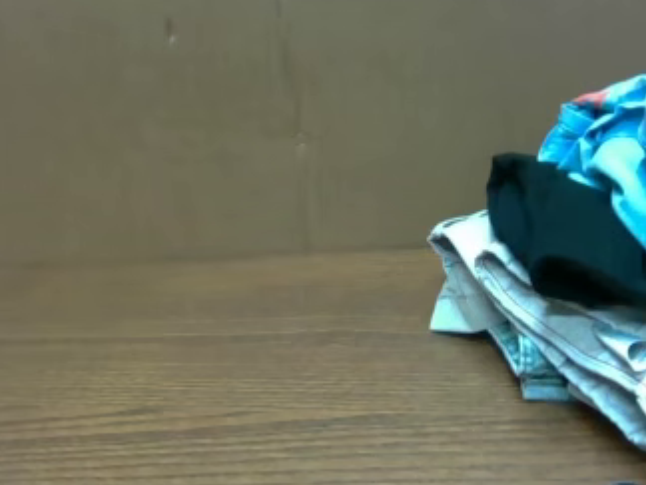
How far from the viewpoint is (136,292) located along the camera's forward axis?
61.0 centimetres

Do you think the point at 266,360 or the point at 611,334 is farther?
the point at 266,360

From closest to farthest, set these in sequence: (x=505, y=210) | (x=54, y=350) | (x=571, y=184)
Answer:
(x=571, y=184), (x=505, y=210), (x=54, y=350)

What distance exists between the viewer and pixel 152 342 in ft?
1.69

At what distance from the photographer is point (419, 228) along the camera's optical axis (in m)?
0.62

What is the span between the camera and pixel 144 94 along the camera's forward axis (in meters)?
0.60

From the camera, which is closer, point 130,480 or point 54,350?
point 130,480

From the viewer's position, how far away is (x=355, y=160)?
0.60 meters

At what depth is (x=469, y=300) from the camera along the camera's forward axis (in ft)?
1.51

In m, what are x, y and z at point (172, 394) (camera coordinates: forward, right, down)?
(0.446, -0.106, 0.107)

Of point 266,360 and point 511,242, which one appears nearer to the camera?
point 511,242

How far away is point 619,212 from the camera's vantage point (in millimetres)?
353

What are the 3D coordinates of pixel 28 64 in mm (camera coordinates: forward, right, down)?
(598, -275, -166)

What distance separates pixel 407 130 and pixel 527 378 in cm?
26.3

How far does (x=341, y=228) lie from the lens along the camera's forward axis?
2.077 ft

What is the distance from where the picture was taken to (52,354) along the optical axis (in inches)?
20.27

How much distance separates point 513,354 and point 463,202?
0.727 ft

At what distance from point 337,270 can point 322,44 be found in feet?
0.65

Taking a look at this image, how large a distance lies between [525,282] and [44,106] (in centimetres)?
47.2

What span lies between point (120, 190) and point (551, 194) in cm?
42.2

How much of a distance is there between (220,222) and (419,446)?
346 mm

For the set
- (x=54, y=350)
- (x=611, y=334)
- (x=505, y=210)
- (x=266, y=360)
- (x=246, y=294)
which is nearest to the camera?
(x=611, y=334)

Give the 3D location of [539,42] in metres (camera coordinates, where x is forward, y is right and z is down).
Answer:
(0.539, 0.173, -0.159)
